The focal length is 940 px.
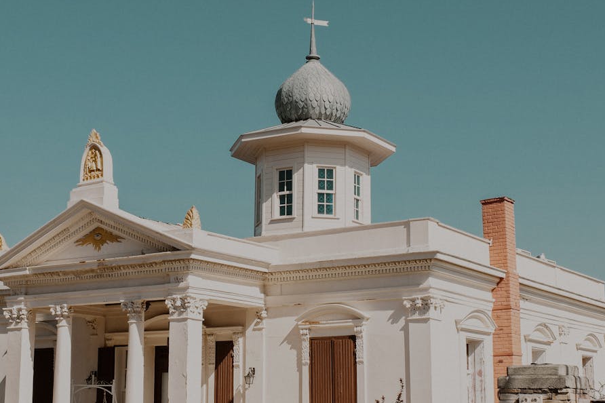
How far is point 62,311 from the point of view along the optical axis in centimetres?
2300

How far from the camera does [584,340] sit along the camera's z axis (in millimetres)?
29190

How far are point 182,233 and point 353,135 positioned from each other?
22.3 ft

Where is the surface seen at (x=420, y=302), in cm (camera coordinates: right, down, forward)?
(259, 222, 2079)

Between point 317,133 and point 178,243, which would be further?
point 317,133

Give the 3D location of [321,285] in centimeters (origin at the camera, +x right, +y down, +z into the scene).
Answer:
(44, 199, 2233)

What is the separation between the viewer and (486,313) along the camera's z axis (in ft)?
75.8

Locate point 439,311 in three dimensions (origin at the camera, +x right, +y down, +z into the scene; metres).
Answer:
(3.04, 2.45, 20.98)

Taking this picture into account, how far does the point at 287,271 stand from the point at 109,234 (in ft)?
14.5

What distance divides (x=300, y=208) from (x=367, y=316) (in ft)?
17.4

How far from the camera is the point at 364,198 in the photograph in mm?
26777

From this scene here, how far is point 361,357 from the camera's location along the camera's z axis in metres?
21.4

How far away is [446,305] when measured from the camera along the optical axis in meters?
21.4

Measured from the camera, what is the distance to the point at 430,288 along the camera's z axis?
20.8 m

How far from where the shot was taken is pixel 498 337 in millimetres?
23491

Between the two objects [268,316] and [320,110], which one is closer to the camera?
[268,316]

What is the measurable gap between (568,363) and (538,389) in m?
17.0

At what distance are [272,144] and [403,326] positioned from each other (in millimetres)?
7728

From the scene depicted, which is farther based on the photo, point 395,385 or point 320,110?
point 320,110

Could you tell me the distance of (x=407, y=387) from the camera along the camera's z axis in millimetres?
20694

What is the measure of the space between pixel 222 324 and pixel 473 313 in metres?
6.15
